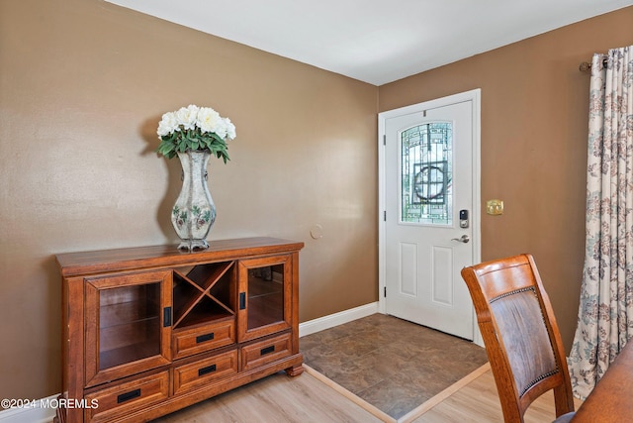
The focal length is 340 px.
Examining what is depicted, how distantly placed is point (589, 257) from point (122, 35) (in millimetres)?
3271

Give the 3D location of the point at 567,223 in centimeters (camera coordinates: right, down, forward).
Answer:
(176, 8, 241)

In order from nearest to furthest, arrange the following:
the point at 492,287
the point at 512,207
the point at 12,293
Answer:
the point at 492,287 → the point at 12,293 → the point at 512,207

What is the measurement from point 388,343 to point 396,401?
2.80ft

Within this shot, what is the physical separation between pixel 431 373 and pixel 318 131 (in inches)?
85.9

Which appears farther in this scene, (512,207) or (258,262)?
(512,207)

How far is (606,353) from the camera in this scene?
2.10 meters

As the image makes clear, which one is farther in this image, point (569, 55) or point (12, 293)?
point (569, 55)

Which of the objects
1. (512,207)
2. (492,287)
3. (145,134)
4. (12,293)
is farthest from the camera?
(512,207)

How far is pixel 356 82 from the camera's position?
3471mm

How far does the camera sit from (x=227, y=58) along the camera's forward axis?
2.62 metres

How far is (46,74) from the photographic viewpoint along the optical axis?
1938 mm

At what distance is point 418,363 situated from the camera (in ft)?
8.50

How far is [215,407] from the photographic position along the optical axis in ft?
6.72

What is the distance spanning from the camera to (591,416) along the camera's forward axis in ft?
2.23

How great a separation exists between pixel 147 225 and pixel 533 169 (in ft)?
9.15

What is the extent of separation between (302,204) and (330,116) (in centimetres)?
90

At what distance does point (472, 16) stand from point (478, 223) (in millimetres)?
1563

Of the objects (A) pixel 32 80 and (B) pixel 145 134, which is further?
(B) pixel 145 134

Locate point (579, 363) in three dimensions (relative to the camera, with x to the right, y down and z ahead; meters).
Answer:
(1.71, 0.99, 2.24)

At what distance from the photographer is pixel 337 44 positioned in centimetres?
271

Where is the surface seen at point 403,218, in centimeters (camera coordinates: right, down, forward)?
(88, 7, 347)

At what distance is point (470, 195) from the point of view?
116 inches
